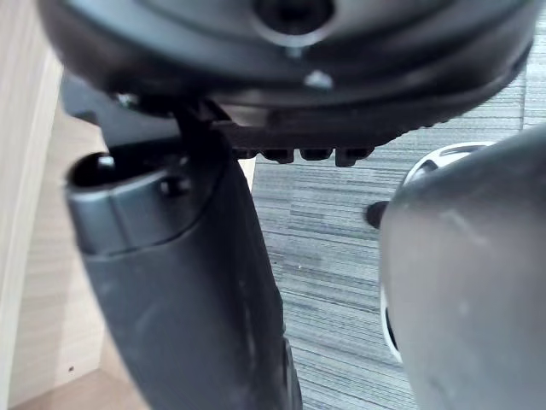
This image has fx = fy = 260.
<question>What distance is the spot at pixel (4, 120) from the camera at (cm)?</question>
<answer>Its depth is about 29 centimetres.</answer>
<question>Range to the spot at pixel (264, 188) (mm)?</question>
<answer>Close to 685 millimetres.</answer>
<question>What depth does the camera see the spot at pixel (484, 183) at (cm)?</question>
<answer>That's 12 centimetres.</answer>
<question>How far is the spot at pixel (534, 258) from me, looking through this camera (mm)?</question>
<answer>Somewhere near 102 millimetres.</answer>
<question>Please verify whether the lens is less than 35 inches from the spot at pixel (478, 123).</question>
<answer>Yes.</answer>
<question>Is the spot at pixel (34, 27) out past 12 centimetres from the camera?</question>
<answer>Yes.</answer>
